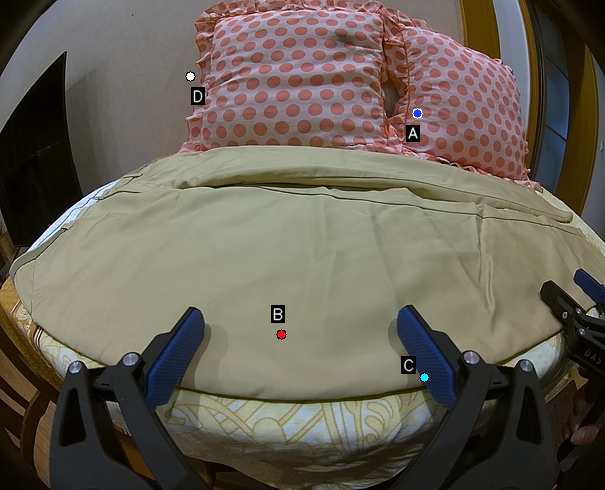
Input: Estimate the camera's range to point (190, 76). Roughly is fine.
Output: The camera sees point (190, 76) at a depth of 47cm.
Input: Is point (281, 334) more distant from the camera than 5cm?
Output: Yes.
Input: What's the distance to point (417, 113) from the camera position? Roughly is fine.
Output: Point (417, 113) is at a depth of 44cm.
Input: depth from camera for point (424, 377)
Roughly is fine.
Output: Seen from the camera, point (424, 377) lies at a depth of 7cm.
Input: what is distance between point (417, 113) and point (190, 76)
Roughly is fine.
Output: distance from point (417, 113) to point (190, 76) is roughly 61cm
